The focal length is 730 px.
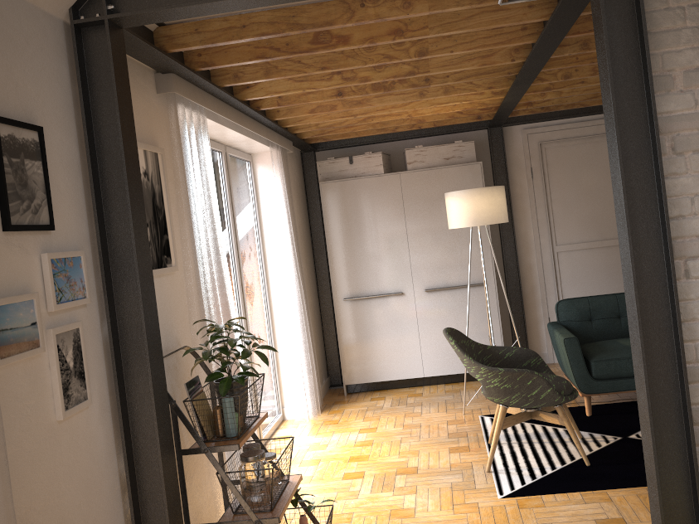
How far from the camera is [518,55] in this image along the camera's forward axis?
13.9ft

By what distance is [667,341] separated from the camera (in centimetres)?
247

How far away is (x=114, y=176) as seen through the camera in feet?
8.72

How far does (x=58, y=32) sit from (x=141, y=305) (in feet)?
3.28

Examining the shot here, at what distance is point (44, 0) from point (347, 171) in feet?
14.8

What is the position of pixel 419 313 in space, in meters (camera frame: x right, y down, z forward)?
(0.65, 0.47, 6.76)

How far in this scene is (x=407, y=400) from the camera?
6.39 metres

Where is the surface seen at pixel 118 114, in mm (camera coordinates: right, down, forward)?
(-813, -519, 2588)

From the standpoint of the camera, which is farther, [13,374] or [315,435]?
[315,435]

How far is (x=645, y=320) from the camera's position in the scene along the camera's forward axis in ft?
8.12

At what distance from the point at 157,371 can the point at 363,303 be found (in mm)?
4214

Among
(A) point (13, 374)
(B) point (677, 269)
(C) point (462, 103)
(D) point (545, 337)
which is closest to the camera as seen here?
(A) point (13, 374)

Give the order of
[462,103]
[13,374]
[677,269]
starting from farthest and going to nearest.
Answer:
[462,103] → [677,269] → [13,374]

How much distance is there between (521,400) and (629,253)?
80.6 inches

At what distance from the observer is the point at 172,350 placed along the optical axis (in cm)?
331

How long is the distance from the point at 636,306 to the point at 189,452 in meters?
1.77

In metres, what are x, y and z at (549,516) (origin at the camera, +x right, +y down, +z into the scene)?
(0.98, 1.25, 3.63)

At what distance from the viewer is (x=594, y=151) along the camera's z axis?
705cm

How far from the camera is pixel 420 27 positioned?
11.2 feet

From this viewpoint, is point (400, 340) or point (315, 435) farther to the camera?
point (400, 340)

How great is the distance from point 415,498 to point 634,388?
1.99 m

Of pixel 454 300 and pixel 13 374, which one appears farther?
pixel 454 300

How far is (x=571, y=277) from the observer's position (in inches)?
281
